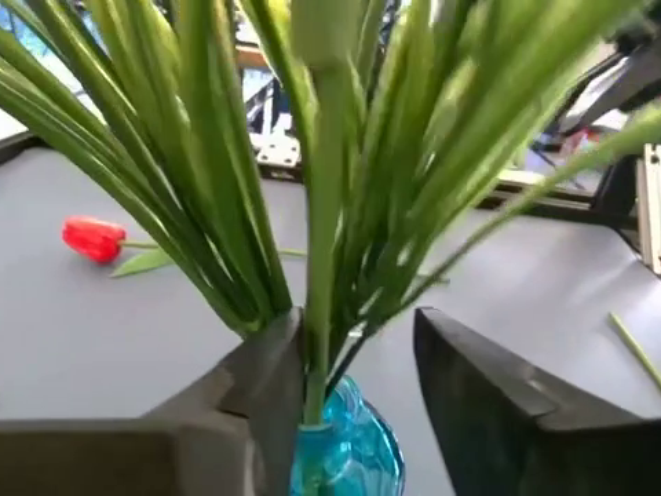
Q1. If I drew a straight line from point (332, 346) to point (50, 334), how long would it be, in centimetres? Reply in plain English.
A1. The real-world distance between point (332, 346) and point (50, 334) is approximately 24.7 centimetres.

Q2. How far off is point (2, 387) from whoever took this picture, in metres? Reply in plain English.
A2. Along the camera's viewing axis, point (2, 387) is 0.237 metres out.

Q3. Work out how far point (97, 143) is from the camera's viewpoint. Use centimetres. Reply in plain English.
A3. Along the camera's viewing axis, point (97, 143) is 8.9 centimetres out.

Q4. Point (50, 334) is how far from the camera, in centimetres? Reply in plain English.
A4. The distance from the camera to point (50, 334) is 27.7 centimetres.

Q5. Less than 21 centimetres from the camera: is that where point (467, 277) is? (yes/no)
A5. no

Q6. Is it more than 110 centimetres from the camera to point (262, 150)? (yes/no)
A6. no

